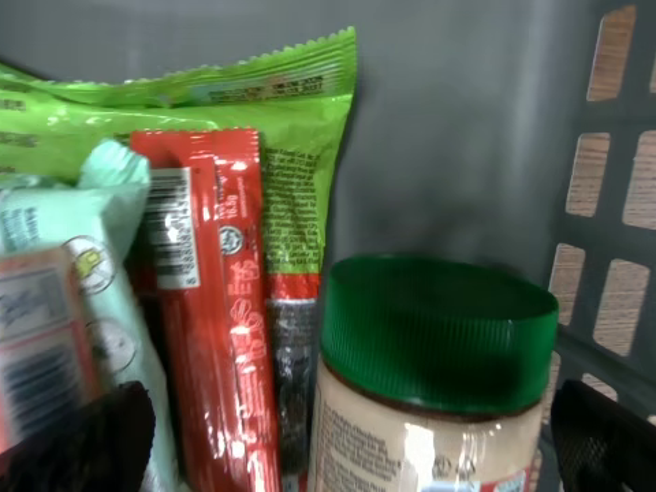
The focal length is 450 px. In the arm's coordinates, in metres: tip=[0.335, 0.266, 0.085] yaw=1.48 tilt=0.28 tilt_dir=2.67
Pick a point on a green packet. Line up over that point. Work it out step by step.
Green packet: at (28, 213)
Spot straight below the gripper: (344, 369)
Gap right in the image ≈ -0.071 m
Gap up in the image ≈ 0.039 m
Image right, in the arm's axes = (cos(yaw), sin(yaw)) = (cos(1.48), sin(1.48)) = (0.091, 0.996)
Image up, in the arm's axes = (-sin(yaw), cos(yaw)) = (-0.996, 0.091)
Move = gap right × image right + gap up × image up = -0.071 × (0.091, 0.996) + 0.039 × (-0.996, 0.091) = (-0.045, -0.067) m
Target = tip + move = (0.335, 0.266) + (-0.045, -0.067) = (0.290, 0.199) m
Distance to move = √((-0.045)² + (-0.067)²) = 0.081 m
Already lined up (within 0.02 m)? 0.081 ≥ 0.02, so no
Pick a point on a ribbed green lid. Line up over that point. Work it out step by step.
Ribbed green lid: at (438, 339)
Spot straight below the gripper: (344, 369)
Gap right in the image ≈ 0.020 m
Gap up in the image ≈ 0.011 m
Image right, in the arm's axes = (cos(yaw), sin(yaw)) = (cos(1.48), sin(1.48)) = (0.091, 0.996)
Image up, in the arm's axes = (-sin(yaw), cos(yaw)) = (-0.996, 0.091)
Move = gap right × image right + gap up × image up = 0.020 × (0.091, 0.996) + 0.011 × (-0.996, 0.091) = (-0.009, 0.021) m
Target = tip + move = (0.335, 0.266) + (-0.009, 0.021) = (0.326, 0.287) m
Distance to move = √((-0.009)² + 0.021²) = 0.023 m
Already lined up (within 0.02 m)? 0.023 ≥ 0.02, so no
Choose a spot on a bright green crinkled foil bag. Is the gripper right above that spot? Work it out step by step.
Bright green crinkled foil bag: at (6, 122)
Spot straight below the gripper: (344, 369)
Gap right in the image ≈ -0.090 m
Gap up in the image ≈ 0.060 m
Image right, in the arm's axes = (cos(yaw), sin(yaw)) = (cos(1.48), sin(1.48)) = (0.091, 0.996)
Image up, in the arm's axes = (-sin(yaw), cos(yaw)) = (-0.996, 0.091)
Move = gap right × image right + gap up × image up = -0.090 × (0.091, 0.996) + 0.060 × (-0.996, 0.091) = (-0.068, -0.084) m
Target = tip + move = (0.335, 0.266) + (-0.068, -0.084) = (0.267, 0.182) m
Distance to move = √((-0.068)² + (-0.084)²) = 0.108 m
Lined up (within 0.02 m)? 0.108 ≥ 0.02, so no
